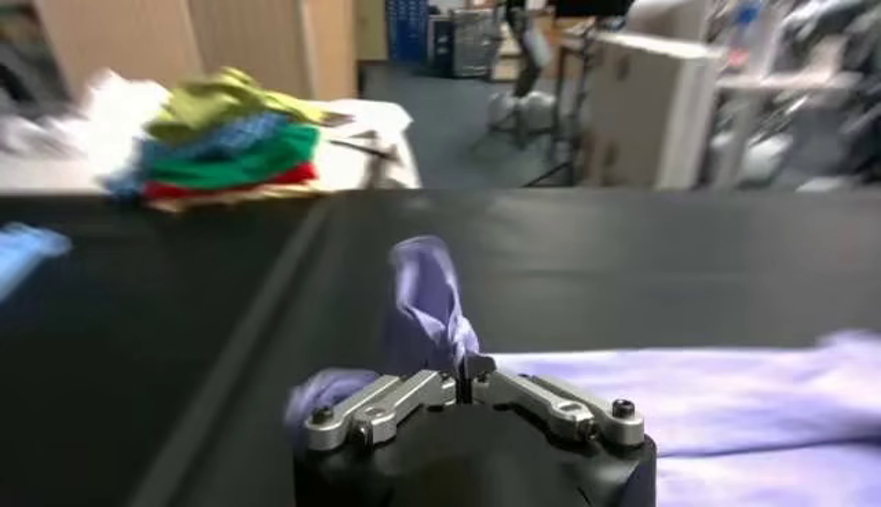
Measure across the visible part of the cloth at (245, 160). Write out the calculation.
True size ≈ 22.9 cm
Endpoints: (165, 183), (315, 142)
Size in the image = √((315 − 165)² + (183 − 142)²) = 156 px
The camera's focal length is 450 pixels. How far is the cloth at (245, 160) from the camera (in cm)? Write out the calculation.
Distance = focal length × true size / size in the image = 450 × 22.9 / 156 = 66.1 cm
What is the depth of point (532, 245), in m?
0.485
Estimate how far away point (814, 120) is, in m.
3.865
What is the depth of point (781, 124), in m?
1.984
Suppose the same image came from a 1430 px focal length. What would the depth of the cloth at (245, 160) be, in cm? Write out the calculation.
Distance = focal length × true size / size in the image = 1430 × 22.9 / 156 = 209.9 cm
